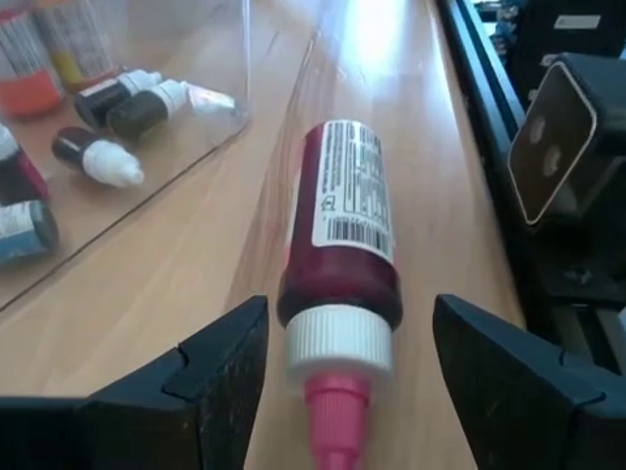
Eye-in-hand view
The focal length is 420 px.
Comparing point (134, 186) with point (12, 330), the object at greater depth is point (134, 186).
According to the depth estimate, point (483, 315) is 0.091 m from the camera.
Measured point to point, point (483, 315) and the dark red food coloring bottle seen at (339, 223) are 0.047 m apart.
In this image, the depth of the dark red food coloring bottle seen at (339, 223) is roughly 0.122 m.
